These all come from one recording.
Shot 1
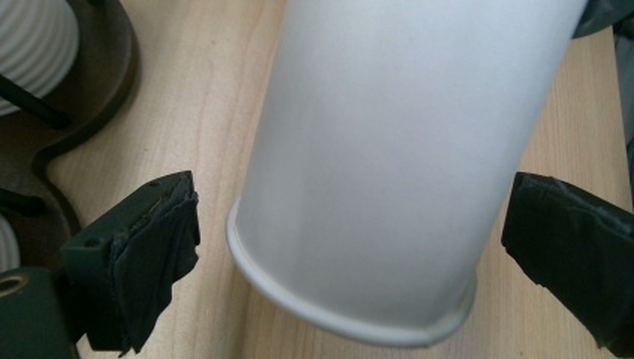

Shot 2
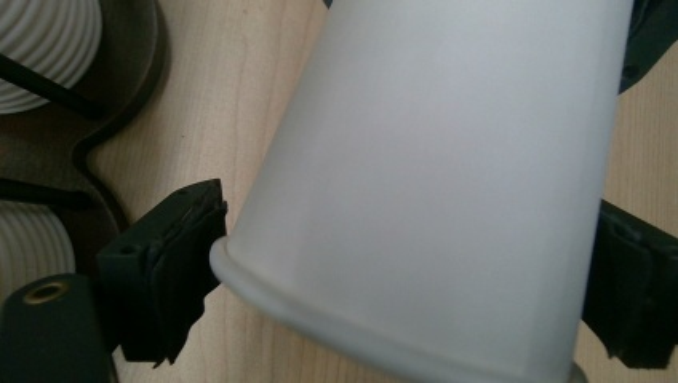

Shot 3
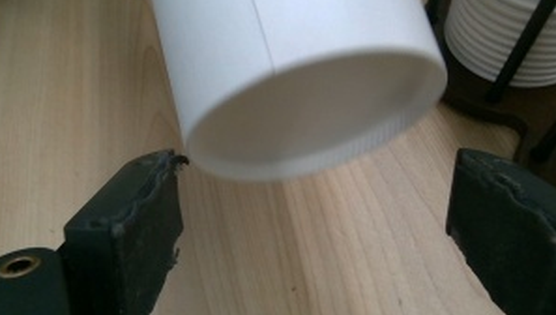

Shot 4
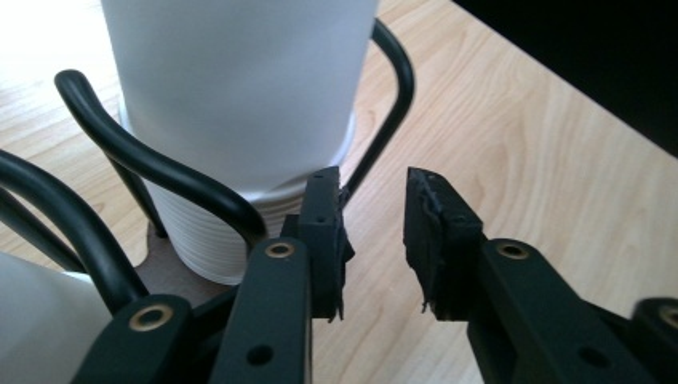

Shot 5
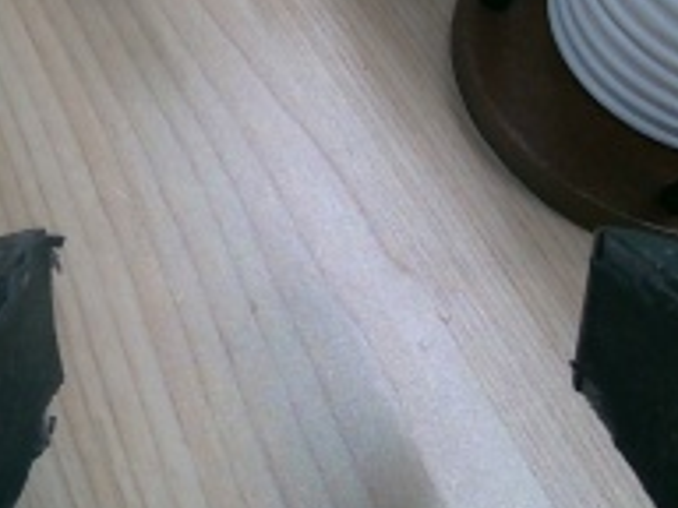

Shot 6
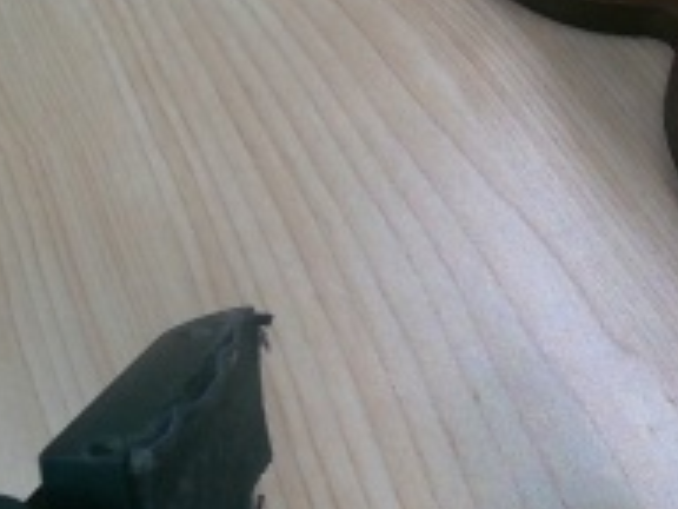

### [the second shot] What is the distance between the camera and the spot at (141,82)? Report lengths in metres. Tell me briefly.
0.147 m or so.

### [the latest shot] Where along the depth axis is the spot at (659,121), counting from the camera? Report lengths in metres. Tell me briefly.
Looks like 0.185 m.

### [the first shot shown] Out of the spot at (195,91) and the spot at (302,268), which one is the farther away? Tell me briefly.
the spot at (195,91)

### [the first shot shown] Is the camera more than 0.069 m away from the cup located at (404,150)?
no

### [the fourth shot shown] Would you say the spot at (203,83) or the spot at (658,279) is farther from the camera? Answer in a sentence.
The more distant is the spot at (658,279).

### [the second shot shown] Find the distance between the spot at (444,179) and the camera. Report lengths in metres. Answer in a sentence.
The depth is 0.048 m.

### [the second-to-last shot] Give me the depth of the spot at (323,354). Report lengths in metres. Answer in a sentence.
I'd say 0.163 m.

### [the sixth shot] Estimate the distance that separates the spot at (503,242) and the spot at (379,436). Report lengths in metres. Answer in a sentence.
The distance is about 0.054 m.

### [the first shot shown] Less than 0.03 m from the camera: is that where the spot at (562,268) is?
no

